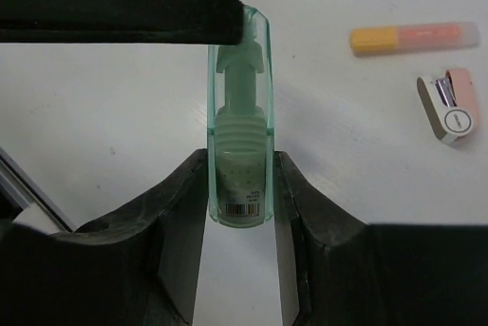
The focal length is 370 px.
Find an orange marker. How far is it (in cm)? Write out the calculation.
Position in the image: (413, 36)
Endpoints: (349, 43), (478, 34)
Apparent span = √((478 - 349)² + (43 - 34)²) = 129 px
Real span ≈ 12.1 cm
Distance = focal length · real span / apparent span = 370 · 12.1 / 129 = 34.7 cm
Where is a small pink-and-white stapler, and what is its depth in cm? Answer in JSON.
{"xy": [451, 105], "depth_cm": 32.0}
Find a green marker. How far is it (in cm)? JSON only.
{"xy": [239, 135], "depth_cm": 13.4}
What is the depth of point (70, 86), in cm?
45.2
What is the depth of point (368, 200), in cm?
33.1
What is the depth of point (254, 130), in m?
0.134
